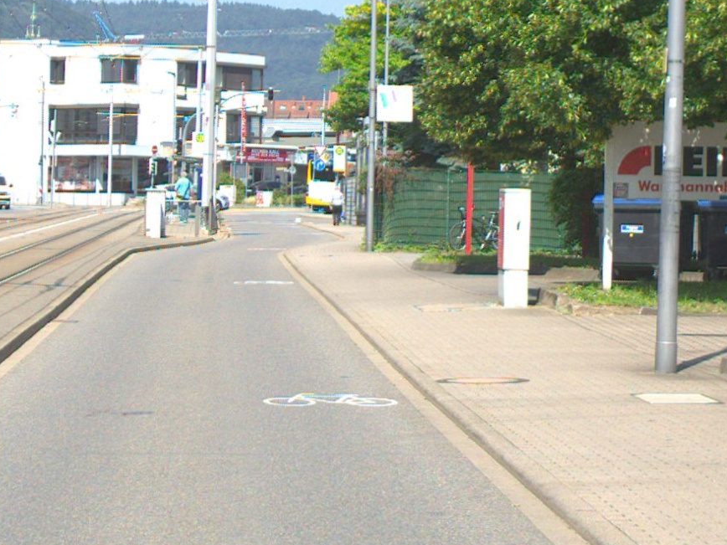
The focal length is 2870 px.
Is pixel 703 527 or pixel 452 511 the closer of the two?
pixel 703 527

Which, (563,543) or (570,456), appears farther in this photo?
(570,456)

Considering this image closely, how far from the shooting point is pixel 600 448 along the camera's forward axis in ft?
53.7

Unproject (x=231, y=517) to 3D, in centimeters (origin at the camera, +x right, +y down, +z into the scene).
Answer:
(-61, 112, 1318)

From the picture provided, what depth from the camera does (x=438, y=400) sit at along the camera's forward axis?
2071 centimetres

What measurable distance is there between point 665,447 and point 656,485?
6.92 ft

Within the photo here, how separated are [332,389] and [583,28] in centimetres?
1480

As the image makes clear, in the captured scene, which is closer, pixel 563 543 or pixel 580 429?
pixel 563 543

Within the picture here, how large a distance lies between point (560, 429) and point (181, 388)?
15.6 feet

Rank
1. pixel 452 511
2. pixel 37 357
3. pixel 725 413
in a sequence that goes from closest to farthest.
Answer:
pixel 452 511
pixel 725 413
pixel 37 357

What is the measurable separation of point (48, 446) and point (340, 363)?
8661 millimetres

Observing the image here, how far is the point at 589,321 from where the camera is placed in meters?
31.0

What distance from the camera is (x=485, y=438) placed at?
57.8ft

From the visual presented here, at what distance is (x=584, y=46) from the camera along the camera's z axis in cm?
3608

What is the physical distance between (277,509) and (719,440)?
4.31 meters

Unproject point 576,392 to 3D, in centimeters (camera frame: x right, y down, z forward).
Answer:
(155, 87, 2100)

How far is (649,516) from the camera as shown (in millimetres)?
12967

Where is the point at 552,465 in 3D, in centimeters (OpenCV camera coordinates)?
(100, 102, 1531)

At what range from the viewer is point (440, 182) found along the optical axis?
64.9m

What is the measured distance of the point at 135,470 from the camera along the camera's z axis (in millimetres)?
15339

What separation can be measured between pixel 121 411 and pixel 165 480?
4.95 metres

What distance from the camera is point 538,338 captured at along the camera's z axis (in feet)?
91.8

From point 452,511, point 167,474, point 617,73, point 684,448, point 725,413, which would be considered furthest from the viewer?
point 617,73
